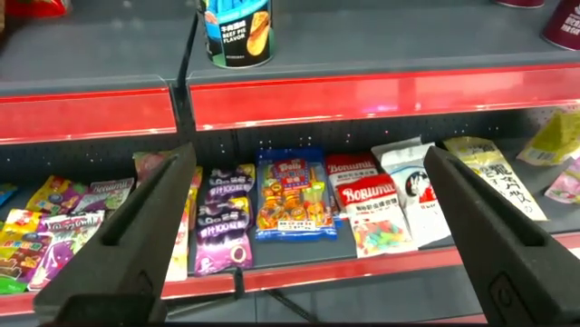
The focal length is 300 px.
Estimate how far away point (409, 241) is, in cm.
59.8
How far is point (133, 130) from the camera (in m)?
0.266
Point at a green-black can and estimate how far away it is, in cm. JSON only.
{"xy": [236, 32], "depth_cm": 24.6}
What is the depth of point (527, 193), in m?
0.669
